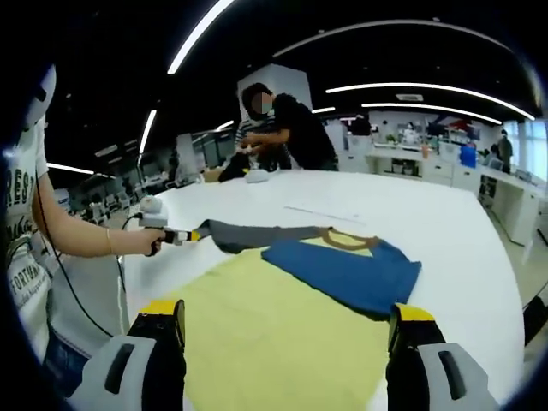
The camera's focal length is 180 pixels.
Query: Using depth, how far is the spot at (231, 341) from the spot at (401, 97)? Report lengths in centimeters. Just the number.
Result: 566.8
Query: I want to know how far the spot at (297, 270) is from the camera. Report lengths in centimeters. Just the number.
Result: 29.8
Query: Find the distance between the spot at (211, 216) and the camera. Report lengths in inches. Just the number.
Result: 26.3
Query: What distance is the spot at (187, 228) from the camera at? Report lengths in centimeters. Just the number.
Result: 58.9
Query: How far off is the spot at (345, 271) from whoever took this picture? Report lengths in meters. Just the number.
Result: 0.273
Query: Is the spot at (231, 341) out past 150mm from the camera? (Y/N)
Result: Y
